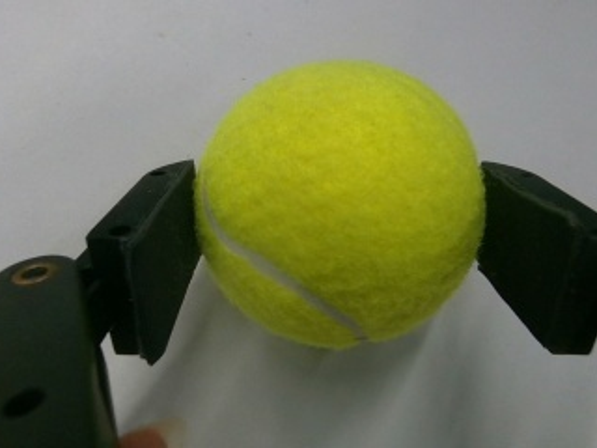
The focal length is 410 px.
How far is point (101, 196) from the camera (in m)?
0.125
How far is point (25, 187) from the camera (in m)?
0.123
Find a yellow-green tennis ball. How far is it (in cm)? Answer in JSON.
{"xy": [340, 204], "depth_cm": 6.7}
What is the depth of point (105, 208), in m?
0.124
